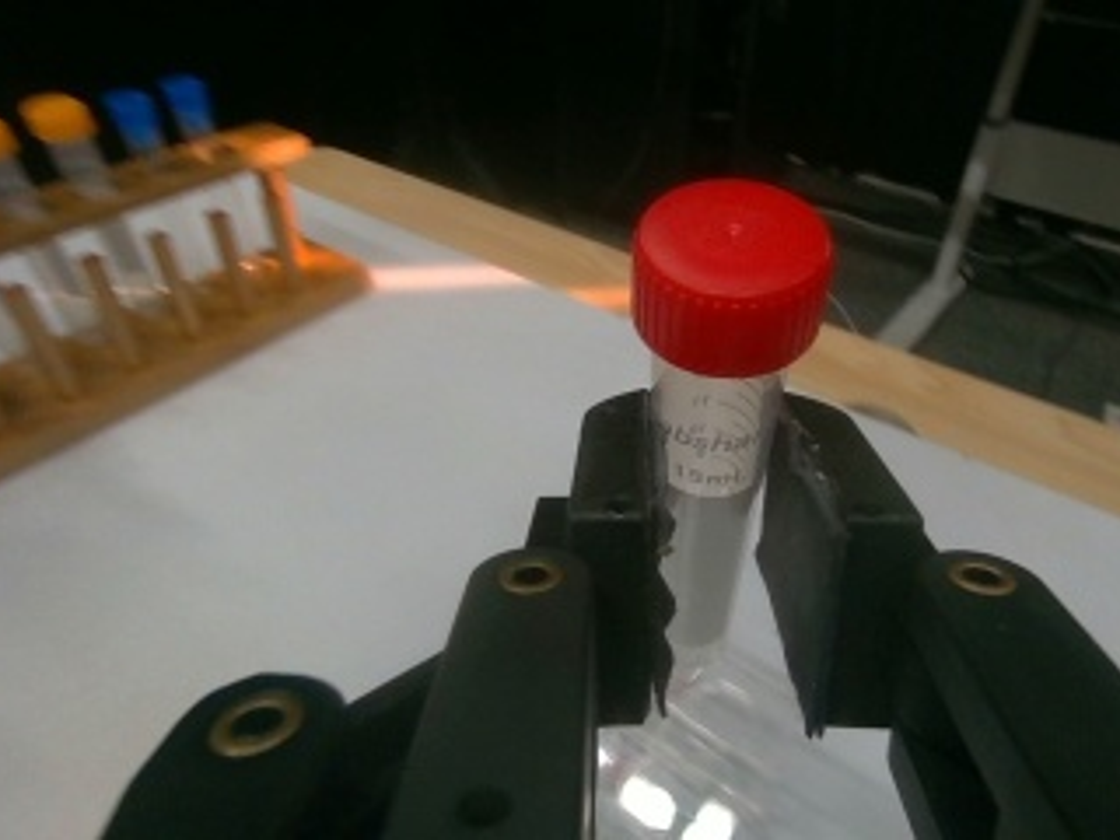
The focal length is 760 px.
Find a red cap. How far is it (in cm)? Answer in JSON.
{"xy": [733, 246], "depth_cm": 6.3}
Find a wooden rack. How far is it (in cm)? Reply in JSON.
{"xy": [15, 407], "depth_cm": 33.6}
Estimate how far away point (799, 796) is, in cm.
23.4
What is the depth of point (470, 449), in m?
0.349
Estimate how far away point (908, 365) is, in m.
0.445
